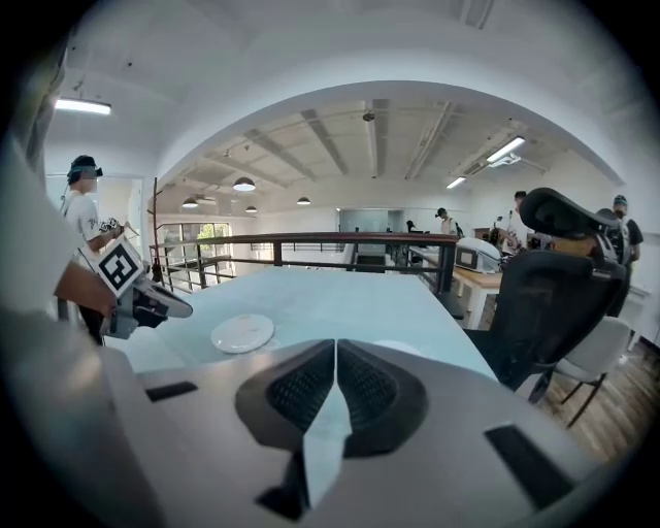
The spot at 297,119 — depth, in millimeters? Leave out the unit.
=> 2671
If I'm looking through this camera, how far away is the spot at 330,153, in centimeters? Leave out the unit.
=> 426.0
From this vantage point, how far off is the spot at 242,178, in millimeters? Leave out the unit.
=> 2927
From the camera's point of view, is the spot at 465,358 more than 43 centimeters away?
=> no
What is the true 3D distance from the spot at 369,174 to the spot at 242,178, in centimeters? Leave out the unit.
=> 440.9
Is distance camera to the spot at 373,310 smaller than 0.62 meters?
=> yes
